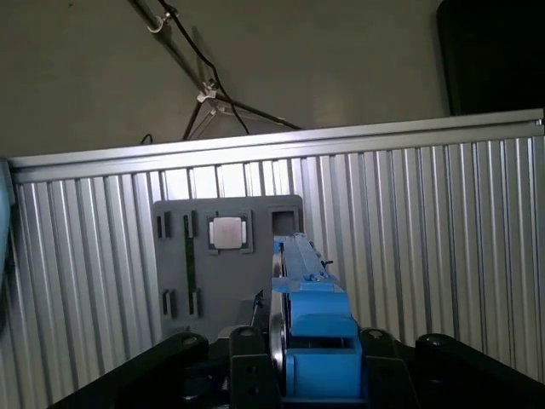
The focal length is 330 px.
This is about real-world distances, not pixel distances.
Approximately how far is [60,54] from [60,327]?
1165 millimetres

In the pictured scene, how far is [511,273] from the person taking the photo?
47.5 cm

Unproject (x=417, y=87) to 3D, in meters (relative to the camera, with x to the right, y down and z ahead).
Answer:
(0.535, -0.444, 1.235)

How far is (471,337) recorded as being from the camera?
48.0 centimetres

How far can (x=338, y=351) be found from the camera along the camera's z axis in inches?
3.72

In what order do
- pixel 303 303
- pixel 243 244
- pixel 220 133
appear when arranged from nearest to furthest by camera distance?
1. pixel 303 303
2. pixel 243 244
3. pixel 220 133

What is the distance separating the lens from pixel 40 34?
4.038ft

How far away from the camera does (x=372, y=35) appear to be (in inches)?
48.58

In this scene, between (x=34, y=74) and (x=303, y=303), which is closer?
(x=303, y=303)

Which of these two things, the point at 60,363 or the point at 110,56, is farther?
the point at 110,56

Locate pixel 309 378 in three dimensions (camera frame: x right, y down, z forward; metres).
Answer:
(0.010, 0.047, 0.091)

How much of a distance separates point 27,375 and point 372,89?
124.5 cm

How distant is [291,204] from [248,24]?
1.023 m

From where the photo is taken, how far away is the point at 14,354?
1.560 feet

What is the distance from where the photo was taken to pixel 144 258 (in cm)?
47.0

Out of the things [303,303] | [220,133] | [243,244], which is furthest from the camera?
[220,133]

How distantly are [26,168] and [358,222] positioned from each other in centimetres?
47.2

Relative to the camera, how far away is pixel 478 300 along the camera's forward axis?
0.475m

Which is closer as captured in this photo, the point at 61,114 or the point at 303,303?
the point at 303,303

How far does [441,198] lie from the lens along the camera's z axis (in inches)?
18.43

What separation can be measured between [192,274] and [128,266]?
9.7 centimetres

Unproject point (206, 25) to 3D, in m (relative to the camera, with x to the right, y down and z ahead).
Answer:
(-0.250, -0.669, 1.222)

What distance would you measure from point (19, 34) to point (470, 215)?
158.9cm
